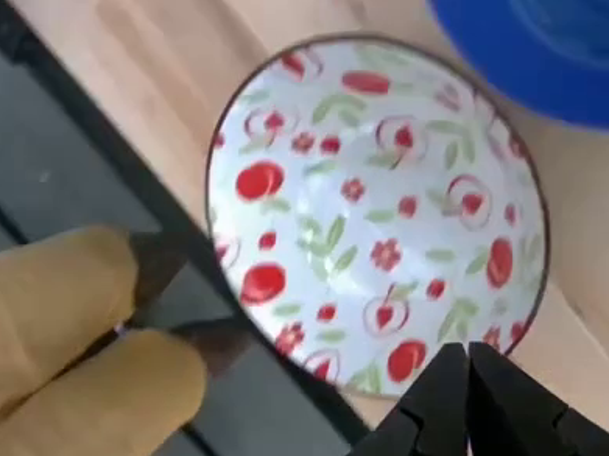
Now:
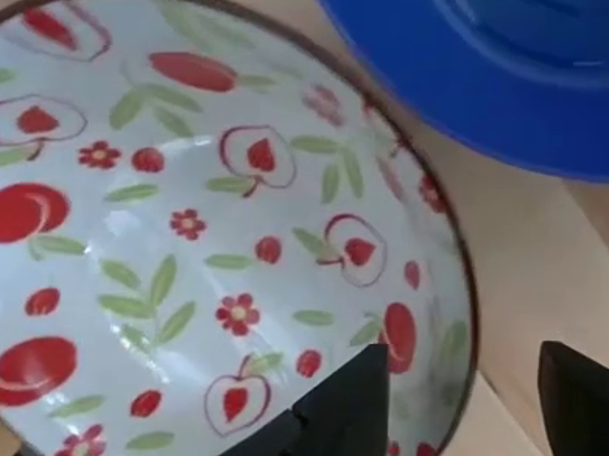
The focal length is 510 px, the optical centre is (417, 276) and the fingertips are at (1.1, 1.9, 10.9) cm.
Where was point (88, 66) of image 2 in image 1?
[307, 86]
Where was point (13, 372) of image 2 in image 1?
[252, 284]
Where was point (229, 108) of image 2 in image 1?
[384, 105]
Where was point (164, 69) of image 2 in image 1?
[347, 83]
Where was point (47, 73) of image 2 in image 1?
[286, 92]
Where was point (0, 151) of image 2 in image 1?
[254, 142]
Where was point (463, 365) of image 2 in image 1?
[540, 263]
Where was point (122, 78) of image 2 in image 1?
[324, 91]
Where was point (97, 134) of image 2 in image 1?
[303, 128]
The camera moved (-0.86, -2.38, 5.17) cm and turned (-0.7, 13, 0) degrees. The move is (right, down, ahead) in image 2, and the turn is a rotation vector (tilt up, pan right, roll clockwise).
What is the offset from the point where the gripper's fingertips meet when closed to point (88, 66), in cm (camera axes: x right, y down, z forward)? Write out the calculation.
Match in image 1: (307, 86)
Lens distortion: small
Corrected for the turn = (307, 86) rotated by (0.7, -13, 0) degrees = (176, 63)
Shift in x = 176 − 88 = 88 px
Pixels from centre = 176 − 417 = -241 px
Depth = (focal length × move right − pixels from centre × move ahead) / shift = (510 × (-0.86) − (-241) × 5.17) / 88 = (-438.6 − (-1245.97)) / 88 = 807.37 / 88 = 9.2 cm
Right of the camera ≈ -6.1 cm
Down from the camera ≈ -3.9 cm
From the fingertips = (right, down, depth) − fingertips = (-6.1, -3.9, 9.2) − (1.1, 1.9, 10.9) = (-7.2, -5.8, -1.7) cm
Between the fingers? no
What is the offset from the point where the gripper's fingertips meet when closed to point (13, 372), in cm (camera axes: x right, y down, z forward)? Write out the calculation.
Match in image 1: (252, 284)
Lens distortion: small
Corrected for the turn = (252, 284) rotated by (0.7, -13, 0) degrees = (111, 278)
Shift in x = 111 − 13 = 98 px
Pixels from centre = 111 − 417 = -306 px
Depth = (focal length × move right − pixels from centre × move ahead) / shift = (510 × (-0.86) − (-306) × 5.17) / 98 = (-438.6 − (-1582.02)) / 98 = 1143.42 / 98 = 11.7 cm
Right of the camera = (x − centre x) × depth / focal length = (13 − 417) × 11.7 / 510 = -9.3 cm
Down from the camera = (y − centre y) × depth / focal length = (372 − 276) × 11.7 / 510 = 2.2 cm
From the fingertips = (right, down, depth) − fingertips = (-9.3, 2.2, 11.7) − (1.1, 1.9, 10.9) = (-10.4, 0.3, 0.8) cm
Between the fingers? no
